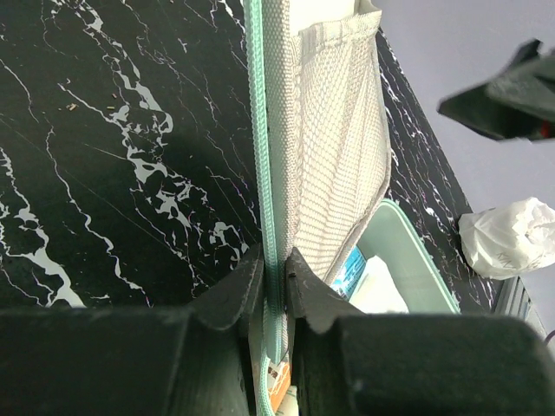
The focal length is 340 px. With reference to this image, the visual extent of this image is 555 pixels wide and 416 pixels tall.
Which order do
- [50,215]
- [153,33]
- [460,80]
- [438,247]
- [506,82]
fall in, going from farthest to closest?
[460,80]
[438,247]
[153,33]
[506,82]
[50,215]

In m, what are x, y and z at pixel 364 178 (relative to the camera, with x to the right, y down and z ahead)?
(0.071, -0.027, 0.279)

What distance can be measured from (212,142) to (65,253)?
6.42 inches

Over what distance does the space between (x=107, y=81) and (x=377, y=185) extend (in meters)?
0.25

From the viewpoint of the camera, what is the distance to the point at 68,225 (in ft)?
0.77

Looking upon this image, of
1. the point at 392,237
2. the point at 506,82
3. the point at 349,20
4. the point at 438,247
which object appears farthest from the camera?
the point at 438,247

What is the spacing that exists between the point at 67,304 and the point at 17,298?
2.7 cm

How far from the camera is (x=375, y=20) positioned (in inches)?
9.63

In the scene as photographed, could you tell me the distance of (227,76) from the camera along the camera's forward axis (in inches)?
14.61

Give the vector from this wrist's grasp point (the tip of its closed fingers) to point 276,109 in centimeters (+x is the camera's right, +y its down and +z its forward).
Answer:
(0.1, -5.0, -4.7)

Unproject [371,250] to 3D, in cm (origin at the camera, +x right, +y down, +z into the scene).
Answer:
(10.7, 4.5, 38.9)

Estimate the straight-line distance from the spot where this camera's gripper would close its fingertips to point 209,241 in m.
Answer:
0.16

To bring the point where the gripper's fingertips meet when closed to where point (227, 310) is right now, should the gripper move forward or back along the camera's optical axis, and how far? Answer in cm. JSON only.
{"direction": "back", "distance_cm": 7.0}

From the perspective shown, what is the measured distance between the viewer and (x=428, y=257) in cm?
36.7

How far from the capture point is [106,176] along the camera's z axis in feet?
0.85

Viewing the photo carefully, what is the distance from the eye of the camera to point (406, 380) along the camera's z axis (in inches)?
1.19

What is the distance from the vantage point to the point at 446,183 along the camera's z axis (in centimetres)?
67.0

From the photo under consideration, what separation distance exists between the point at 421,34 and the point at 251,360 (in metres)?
0.81

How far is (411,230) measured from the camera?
1.197ft

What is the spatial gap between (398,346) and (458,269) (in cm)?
64.8

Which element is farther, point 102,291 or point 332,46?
point 102,291

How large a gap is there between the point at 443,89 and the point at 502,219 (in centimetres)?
31.7

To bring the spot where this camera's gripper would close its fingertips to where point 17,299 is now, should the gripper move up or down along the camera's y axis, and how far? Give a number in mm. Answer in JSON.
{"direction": "down", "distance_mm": 35}

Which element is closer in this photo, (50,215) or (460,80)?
(50,215)

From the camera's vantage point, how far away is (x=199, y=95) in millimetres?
340

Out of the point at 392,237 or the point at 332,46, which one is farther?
the point at 392,237

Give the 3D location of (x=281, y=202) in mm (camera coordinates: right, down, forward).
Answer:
(1, -3, 115)
